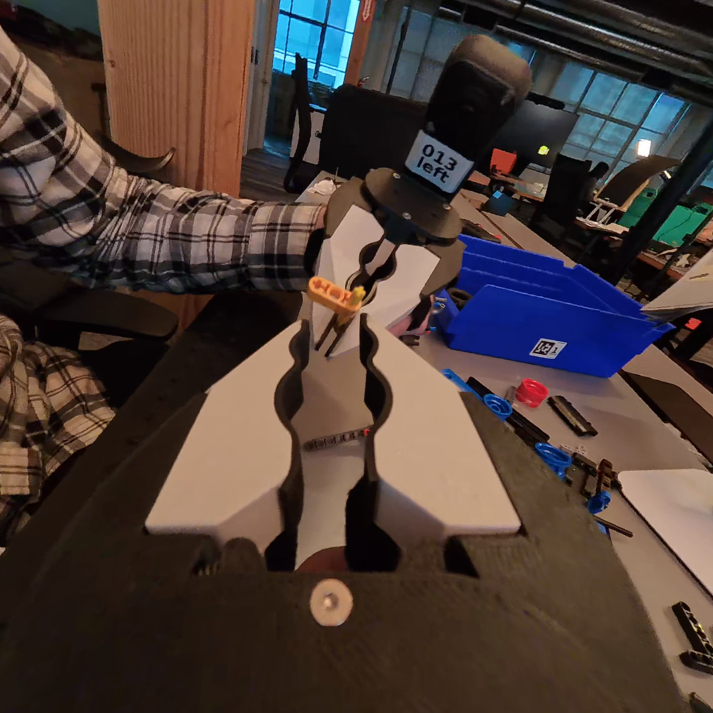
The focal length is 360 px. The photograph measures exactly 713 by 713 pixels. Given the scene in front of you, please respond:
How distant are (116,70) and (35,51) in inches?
96.54

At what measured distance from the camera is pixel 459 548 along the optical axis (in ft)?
0.21

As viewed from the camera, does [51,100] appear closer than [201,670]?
No

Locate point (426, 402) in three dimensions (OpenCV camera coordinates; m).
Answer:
(0.018, 0.011, 0.092)

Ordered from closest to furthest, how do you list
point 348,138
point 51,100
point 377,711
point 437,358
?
point 377,711 → point 51,100 → point 437,358 → point 348,138

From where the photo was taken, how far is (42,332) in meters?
0.45

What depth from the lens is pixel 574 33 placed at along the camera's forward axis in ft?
16.72

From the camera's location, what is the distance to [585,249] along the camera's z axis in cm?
229.6

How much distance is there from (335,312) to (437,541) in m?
0.12

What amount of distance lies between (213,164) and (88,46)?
2.92m

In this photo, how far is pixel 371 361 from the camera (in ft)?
0.35

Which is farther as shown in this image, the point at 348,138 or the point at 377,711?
the point at 348,138

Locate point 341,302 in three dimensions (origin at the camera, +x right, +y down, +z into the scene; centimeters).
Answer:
(-0.7, -2.3, 14.8)

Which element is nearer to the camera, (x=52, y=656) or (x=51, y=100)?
(x=52, y=656)

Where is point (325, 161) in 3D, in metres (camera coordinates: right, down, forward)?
(-0.105, -0.651, 1.177)

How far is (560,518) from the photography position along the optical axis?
0.07 metres

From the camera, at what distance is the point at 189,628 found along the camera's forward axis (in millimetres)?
45

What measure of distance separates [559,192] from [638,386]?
2.42 metres

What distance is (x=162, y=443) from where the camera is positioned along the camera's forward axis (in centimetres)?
7.6

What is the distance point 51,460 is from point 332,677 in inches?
14.26

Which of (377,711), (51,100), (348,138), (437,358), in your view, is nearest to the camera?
(377,711)

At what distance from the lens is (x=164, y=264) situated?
349 millimetres

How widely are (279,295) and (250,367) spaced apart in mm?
360
